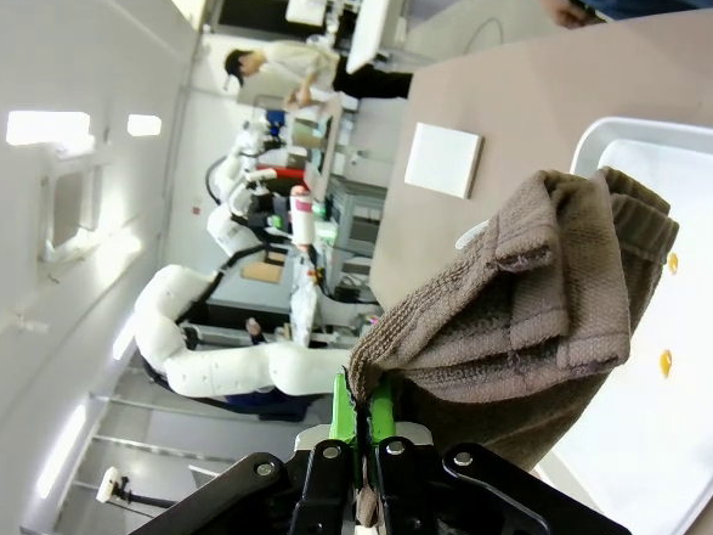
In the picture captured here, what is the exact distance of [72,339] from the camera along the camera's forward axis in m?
2.977

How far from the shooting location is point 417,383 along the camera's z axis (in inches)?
5.13

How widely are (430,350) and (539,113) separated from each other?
52.2 centimetres

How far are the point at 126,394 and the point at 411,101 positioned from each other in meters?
4.009

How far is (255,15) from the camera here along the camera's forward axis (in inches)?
214.67

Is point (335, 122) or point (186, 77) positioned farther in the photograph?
point (186, 77)

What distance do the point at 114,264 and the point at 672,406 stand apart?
14.553 ft

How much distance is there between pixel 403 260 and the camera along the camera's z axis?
3.227 ft

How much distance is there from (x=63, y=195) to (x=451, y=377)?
324.0 centimetres

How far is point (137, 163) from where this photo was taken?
4.128 metres

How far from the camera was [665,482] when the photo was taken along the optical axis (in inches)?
10.69

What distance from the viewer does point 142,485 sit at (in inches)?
117.41

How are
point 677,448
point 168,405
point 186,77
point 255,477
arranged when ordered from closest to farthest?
point 255,477 < point 677,448 < point 168,405 < point 186,77

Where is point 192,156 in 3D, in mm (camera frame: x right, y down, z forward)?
(-2202, -1499, 5593)

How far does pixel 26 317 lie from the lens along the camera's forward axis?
2.207 metres

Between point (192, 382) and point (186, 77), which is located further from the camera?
point (186, 77)

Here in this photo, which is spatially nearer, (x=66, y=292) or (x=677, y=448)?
(x=677, y=448)

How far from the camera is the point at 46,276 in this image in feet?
8.149

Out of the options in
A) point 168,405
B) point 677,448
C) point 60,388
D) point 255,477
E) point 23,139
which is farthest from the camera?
point 168,405

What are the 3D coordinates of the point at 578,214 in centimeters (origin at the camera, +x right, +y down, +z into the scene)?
(6.0, -1.4, 10.9)

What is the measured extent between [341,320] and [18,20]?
2560mm

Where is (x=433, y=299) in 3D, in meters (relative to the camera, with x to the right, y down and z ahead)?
(0.020, 0.009, 0.117)

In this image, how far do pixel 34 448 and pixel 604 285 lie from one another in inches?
131.86
